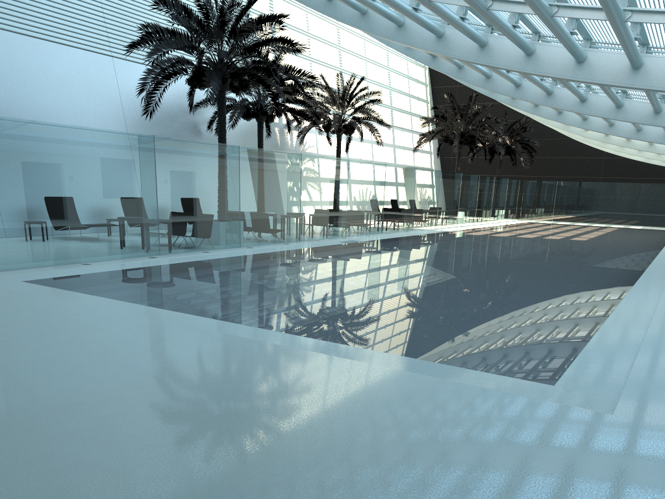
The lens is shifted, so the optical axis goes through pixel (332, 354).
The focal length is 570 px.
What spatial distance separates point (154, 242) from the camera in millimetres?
13097

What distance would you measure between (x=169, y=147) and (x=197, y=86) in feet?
11.5

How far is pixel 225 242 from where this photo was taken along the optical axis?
15.1 meters

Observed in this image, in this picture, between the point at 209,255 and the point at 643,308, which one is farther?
the point at 209,255

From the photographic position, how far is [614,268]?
14.3 metres

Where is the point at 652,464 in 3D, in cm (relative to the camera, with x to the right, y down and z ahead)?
(207, 71, 366)

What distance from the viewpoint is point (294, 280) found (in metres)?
10.7

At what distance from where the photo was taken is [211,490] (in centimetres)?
316

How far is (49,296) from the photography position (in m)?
8.22

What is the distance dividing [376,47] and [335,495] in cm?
3786

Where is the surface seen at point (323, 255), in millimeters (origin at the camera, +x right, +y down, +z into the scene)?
(-247, -2598, 14827)

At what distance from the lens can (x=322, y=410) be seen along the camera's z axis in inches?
172

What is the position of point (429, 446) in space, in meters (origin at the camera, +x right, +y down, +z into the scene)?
(0.65, 0.61, 3.81)

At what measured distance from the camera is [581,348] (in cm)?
659

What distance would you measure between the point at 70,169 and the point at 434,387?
9.40 metres

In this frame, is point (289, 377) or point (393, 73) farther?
point (393, 73)

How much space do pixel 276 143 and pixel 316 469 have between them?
25.5m

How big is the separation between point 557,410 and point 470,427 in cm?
87

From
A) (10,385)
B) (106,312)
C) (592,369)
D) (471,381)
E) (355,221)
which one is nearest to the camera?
(10,385)

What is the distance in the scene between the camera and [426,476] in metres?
3.40

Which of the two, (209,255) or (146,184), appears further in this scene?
(209,255)

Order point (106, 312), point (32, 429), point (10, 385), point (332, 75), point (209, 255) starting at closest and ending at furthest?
point (32, 429)
point (10, 385)
point (106, 312)
point (209, 255)
point (332, 75)

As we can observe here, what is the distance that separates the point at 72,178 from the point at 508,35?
844cm
